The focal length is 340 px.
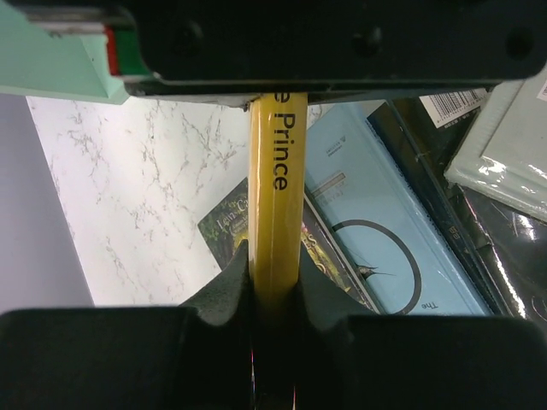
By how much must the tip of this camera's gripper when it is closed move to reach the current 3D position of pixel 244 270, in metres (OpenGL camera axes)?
(-0.009, -0.002, 0.041)

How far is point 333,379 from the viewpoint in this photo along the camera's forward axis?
0.047m

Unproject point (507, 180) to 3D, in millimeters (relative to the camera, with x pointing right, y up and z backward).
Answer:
(129, 14, -187)

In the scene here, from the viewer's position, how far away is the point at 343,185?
0.871ft

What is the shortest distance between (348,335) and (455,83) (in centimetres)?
5.9

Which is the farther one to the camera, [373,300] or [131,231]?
[131,231]

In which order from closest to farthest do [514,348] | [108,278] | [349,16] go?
[514,348]
[349,16]
[108,278]

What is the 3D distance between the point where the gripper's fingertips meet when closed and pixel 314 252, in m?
0.140

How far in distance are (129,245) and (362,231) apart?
0.340m

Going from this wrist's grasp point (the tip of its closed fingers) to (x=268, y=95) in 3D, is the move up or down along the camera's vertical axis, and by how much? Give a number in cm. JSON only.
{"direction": "up", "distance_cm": 4.6}

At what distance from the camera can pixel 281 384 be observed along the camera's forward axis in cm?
10.4

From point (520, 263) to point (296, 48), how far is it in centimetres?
21.3

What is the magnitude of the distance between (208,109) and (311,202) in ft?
0.530

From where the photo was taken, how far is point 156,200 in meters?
0.422

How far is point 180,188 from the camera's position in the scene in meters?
0.399

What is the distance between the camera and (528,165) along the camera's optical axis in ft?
0.599

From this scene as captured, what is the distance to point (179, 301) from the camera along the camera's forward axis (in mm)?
435

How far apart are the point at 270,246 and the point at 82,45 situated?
0.433 meters

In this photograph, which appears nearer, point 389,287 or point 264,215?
point 264,215

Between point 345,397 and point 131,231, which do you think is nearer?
point 345,397

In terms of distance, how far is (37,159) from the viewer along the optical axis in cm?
54.7

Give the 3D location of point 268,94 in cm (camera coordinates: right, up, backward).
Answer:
(-0.2, 2.7, -8.2)

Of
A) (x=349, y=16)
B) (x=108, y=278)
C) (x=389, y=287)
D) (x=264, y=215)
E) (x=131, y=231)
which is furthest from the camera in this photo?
(x=108, y=278)

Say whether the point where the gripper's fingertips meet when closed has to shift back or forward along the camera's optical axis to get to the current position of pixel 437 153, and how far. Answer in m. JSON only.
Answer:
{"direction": "forward", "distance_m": 0.066}

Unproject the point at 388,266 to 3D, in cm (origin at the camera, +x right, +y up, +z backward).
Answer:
(8.6, -4.8, -26.1)

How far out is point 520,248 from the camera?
0.203 metres

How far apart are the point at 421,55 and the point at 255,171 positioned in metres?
0.047
